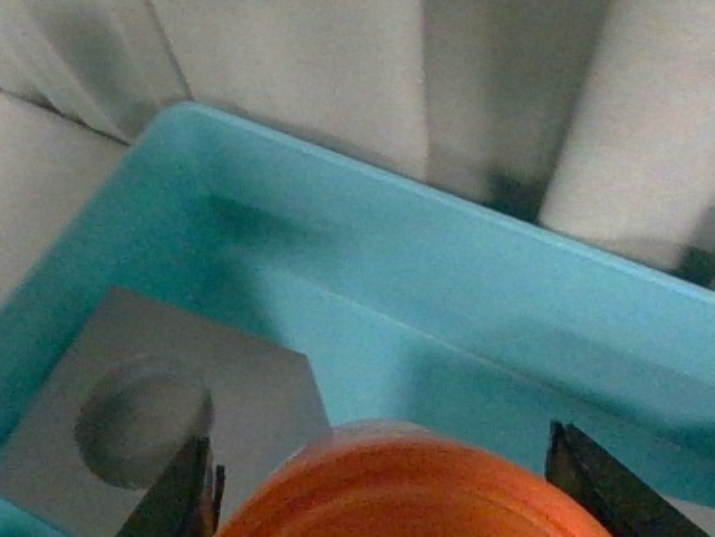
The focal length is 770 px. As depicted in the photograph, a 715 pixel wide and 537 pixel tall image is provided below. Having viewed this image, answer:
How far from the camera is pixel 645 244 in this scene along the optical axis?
26.3cm

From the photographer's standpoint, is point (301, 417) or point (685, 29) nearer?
point (685, 29)

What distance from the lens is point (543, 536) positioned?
0.07 meters

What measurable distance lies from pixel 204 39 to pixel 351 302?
146mm

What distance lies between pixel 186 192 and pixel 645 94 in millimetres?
203

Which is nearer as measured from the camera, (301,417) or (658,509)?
(658,509)

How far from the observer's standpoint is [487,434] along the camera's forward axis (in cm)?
33.2

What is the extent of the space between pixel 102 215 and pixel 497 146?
0.15 metres

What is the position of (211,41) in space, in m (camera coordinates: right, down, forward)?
(-0.054, -0.083, 0.277)

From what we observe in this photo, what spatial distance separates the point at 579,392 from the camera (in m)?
0.33

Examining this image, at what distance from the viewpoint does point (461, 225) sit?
0.28 m

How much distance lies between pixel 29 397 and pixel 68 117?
0.725 feet

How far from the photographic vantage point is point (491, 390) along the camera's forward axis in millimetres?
343

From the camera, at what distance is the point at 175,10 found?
272 millimetres

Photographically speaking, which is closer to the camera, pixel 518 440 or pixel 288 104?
pixel 288 104

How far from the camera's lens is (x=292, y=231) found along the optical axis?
1.130ft

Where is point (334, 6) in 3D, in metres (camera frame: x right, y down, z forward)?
(-0.007, -0.078, 0.229)

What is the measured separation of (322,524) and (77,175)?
40.4 cm

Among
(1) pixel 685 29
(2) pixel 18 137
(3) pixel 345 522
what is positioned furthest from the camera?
(2) pixel 18 137

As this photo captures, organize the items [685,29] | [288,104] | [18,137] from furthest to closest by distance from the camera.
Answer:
1. [18,137]
2. [288,104]
3. [685,29]

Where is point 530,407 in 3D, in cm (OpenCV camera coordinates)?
(7.4, 6.0, 33.7)

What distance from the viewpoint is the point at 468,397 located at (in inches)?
13.48

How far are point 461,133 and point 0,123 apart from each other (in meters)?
0.32
